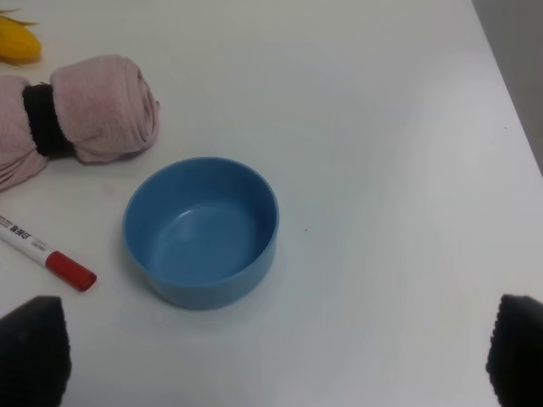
Operator: The surface at column 77, row 207 — depth? Answer in a sentence.
Robot: Along the camera's viewing axis, the surface at column 77, row 207 is 44.5 centimeters out.
Operator: By what amount is the surface at column 159, row 75 deeper than the surface at column 188, row 165? Answer in a sentence.
Robot: Along the depth axis, the surface at column 159, row 75 lies beyond the surface at column 188, row 165 by 14.2 centimeters.
Operator: Let me know whether the surface at column 314, row 323 is farther from the camera than 16 centimeters.
Robot: Yes
Operator: distance from the surface at column 314, row 323 to the surface at column 174, row 190? Answer in a sentence.
Robot: The surface at column 174, row 190 lies at a distance from the surface at column 314, row 323 of about 15.3 centimeters.
